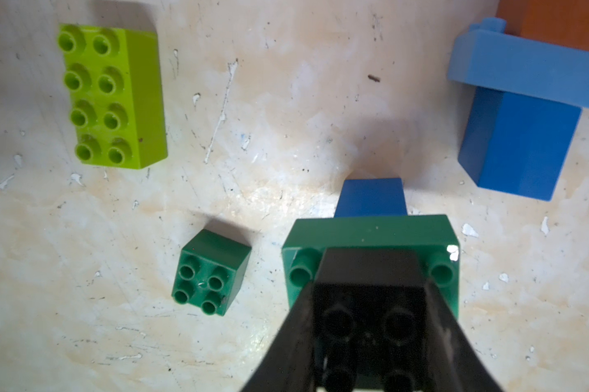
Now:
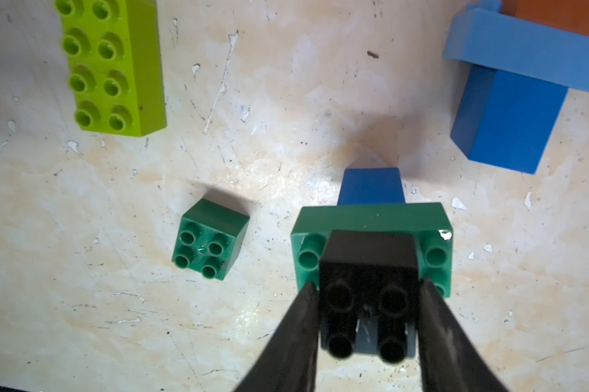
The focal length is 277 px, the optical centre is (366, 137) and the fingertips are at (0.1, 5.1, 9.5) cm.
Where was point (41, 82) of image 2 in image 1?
[46, 116]
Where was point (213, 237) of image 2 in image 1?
[213, 271]
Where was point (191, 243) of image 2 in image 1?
[191, 277]
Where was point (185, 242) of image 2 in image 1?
[184, 277]
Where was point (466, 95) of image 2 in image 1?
[472, 118]
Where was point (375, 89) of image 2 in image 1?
[377, 113]
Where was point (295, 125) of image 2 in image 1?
[296, 152]
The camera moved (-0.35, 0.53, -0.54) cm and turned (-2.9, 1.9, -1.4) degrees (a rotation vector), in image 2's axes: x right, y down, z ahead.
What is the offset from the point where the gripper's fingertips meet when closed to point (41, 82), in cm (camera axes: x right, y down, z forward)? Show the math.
In image 1: (46, 116)
Lens distortion: small
Corrected for the turn = (46, 116) rotated by (2.9, -1.9, 1.4) degrees = (22, 92)
Disparity in x = 22 - 41 = -19 px
Pixels from centre = 22 - 366 = -344 px
Depth = (focal length × move right - pixels from centre × move ahead) / disparity = (277 × (-0.35) - (-344) × (-0.54)) / (-19) = (-96.95 - 185.76) / (-19) = -282.71 / (-19) = 14.9 cm
Right of the camera ≈ -17.6 cm
Down from the camera ≈ -2.7 cm
Offset = (right, down, depth) - fingertips = (-17.6, -2.7, 14.9) - (0.1, 5.1, 9.5) = (-17.7, -7.8, 5.4) cm
Between the fingers? no
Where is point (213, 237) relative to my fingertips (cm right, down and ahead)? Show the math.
In image 1: (213, 271)
Lens distortion: small, but non-square pixels can throw off triangulation
Estimated depth ≈ 15.6 cm
Right of the camera ≈ -8.6 cm
Down from the camera ≈ 5.3 cm
Offset = (right, down, depth) - fingertips = (-8.6, 5.3, 15.6) - (0.1, 5.1, 9.5) = (-8.7, 0.2, 6.1) cm
Between the fingers? no
